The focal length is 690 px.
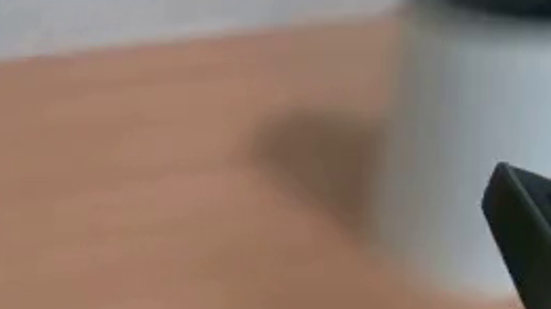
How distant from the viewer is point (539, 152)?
0.469 m

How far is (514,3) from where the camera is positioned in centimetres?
49.4

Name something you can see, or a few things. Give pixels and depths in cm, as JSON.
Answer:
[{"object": "holder", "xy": [495, 131], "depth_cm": 46.5}, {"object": "counter", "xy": [43, 236], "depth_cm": 55.7}]

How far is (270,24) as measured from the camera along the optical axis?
3.290 ft

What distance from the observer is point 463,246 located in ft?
1.673

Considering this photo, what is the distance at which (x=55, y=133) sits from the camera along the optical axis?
71.0 cm

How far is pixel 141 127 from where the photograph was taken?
725 millimetres

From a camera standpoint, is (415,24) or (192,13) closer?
(415,24)

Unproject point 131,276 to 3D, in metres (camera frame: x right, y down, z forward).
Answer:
(-0.113, 0.095, 0.521)

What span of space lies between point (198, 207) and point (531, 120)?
0.911 feet

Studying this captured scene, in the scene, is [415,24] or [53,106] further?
[53,106]

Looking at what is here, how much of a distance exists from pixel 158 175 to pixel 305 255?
17.3cm

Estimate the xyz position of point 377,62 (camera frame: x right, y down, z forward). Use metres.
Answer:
(0.122, -0.112, 0.890)

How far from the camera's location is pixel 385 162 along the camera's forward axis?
0.554 meters

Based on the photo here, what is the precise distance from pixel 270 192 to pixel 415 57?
20.0cm

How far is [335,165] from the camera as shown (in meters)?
0.677

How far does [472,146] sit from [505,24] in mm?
80
